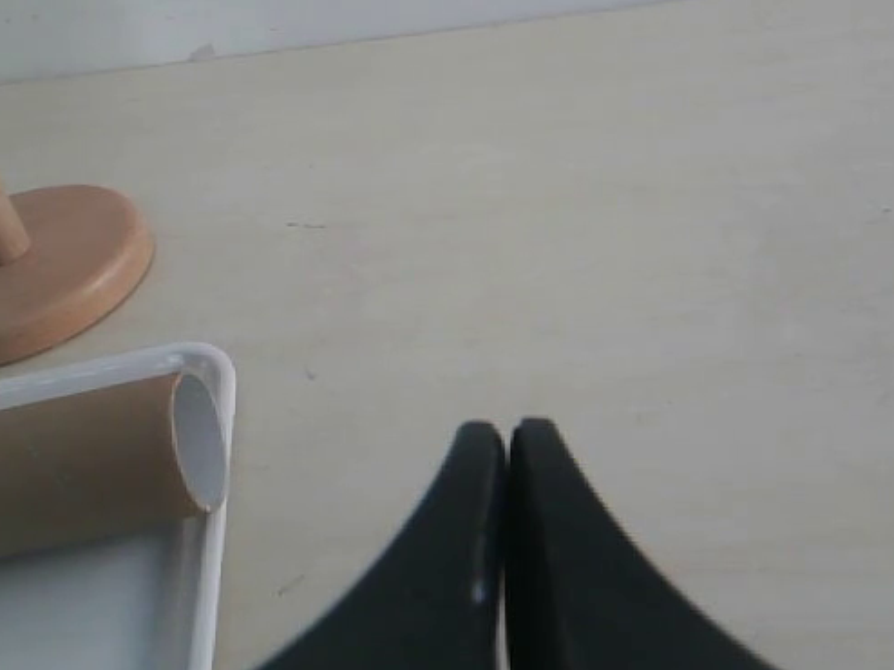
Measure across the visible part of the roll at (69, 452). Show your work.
Real span ≈ 4.8 cm
Edges: (59, 398), (87, 540)
Span in the image = √((87 − 59)² + (540 − 398)²) = 145 px
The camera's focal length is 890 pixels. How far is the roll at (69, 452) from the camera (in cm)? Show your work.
Depth = focal length × real span ÷ span in the image = 890 × 4.8 ÷ 145 = 29.5 cm
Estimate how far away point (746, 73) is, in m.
0.564
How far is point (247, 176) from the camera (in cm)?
53.2
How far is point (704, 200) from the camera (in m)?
0.456
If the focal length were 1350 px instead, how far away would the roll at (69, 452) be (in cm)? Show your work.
Depth = focal length × real span ÷ span in the image = 1350 × 4.8 ÷ 145 = 44.7 cm
